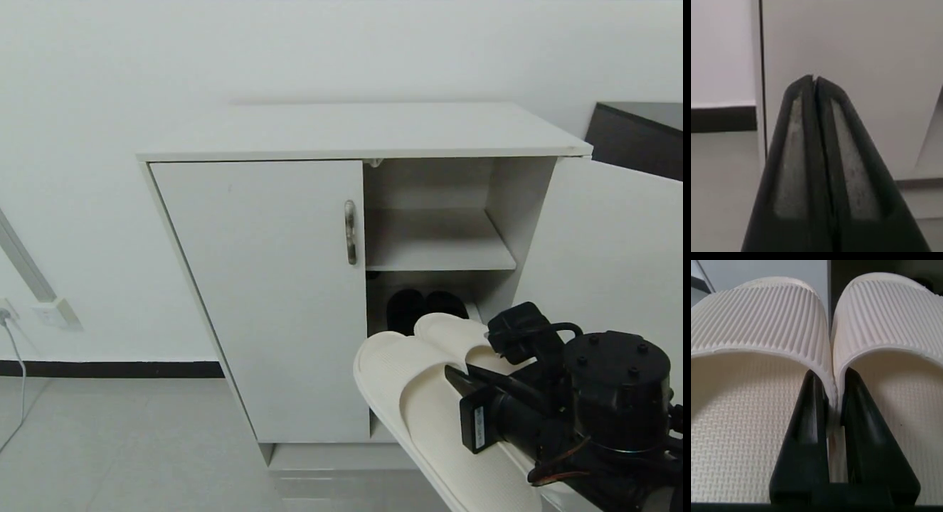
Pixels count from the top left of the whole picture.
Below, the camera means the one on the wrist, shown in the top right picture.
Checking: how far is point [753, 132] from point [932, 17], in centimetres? Around 54.7 centimetres.
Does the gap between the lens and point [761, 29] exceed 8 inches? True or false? true
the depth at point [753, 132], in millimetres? It's 955 millimetres away.
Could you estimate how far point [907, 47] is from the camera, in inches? That's 21.0 inches.
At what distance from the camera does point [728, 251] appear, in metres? It's 0.759 metres away.
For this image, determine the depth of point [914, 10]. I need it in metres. Roughly 0.498 metres from the viewpoint.
